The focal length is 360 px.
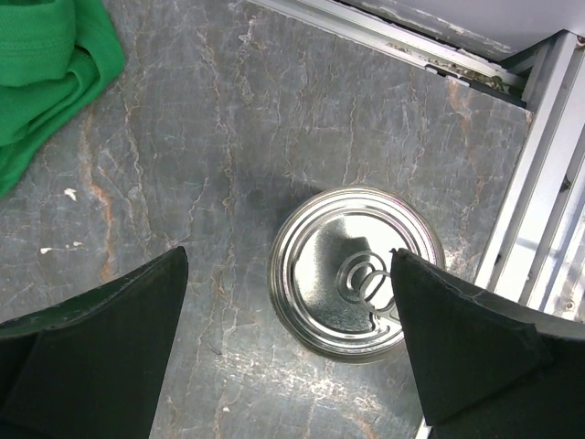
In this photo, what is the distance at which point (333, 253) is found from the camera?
17.3 centimetres

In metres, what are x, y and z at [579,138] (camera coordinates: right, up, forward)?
(0.230, 0.066, 0.284)

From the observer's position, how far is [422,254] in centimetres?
17.3

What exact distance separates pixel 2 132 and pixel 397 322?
0.884 ft

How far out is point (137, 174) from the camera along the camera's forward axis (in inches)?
10.62

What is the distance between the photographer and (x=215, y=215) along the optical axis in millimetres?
274

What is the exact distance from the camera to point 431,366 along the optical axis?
0.351 ft

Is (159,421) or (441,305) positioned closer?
(441,305)

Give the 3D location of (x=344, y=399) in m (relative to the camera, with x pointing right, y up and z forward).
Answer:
(0.041, -0.143, 0.283)

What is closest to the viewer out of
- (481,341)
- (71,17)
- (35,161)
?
(481,341)

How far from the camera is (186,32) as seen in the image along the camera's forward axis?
0.268m

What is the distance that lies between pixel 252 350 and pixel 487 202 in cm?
22.0

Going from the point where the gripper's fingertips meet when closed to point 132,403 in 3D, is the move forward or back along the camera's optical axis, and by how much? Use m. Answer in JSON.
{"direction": "back", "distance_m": 0.050}

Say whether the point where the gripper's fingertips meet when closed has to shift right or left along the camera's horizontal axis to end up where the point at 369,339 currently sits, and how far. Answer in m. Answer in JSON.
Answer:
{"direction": "right", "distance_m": 0.039}

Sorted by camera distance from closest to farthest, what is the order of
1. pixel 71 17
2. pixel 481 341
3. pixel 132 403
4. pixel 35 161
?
1. pixel 481 341
2. pixel 132 403
3. pixel 71 17
4. pixel 35 161

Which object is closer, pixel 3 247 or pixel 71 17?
pixel 71 17

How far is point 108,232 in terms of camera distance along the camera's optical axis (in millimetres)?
270

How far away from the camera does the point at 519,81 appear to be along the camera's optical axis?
32.8 cm

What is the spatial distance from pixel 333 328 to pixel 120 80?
23.7 cm

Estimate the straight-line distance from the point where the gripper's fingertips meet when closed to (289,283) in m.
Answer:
0.026

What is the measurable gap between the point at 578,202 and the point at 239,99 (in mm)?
281

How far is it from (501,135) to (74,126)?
1.085 feet

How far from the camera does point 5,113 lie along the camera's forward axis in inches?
9.02

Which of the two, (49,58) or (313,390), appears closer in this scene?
(49,58)

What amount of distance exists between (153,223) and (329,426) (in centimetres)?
21.2

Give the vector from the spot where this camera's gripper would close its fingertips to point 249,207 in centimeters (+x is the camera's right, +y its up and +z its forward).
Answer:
(-3.1, 2.7, 12.5)

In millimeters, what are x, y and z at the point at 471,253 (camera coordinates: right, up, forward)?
(143, -27, 284)
